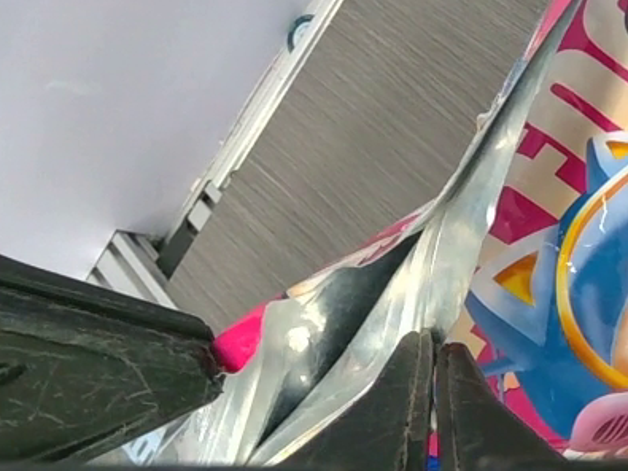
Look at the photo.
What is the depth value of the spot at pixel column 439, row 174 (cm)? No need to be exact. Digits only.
46
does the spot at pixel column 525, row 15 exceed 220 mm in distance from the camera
yes
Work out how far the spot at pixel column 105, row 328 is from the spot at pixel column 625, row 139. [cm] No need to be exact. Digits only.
12
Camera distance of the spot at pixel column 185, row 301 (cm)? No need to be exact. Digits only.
60
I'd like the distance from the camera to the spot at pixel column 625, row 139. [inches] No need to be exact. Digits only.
6
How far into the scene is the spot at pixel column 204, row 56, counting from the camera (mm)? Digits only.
587
